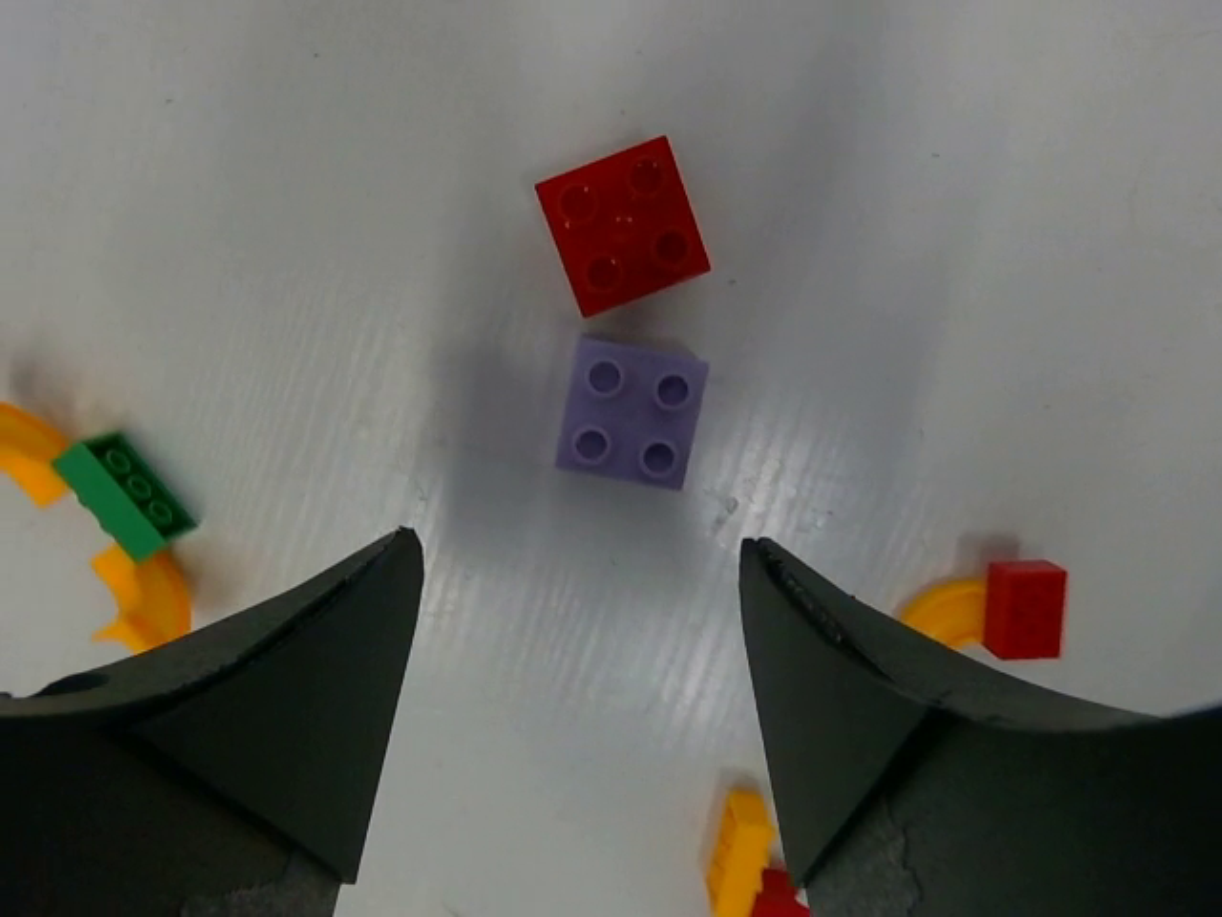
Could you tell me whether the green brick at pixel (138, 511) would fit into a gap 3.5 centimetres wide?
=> yes
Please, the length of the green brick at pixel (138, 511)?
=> 31 millimetres
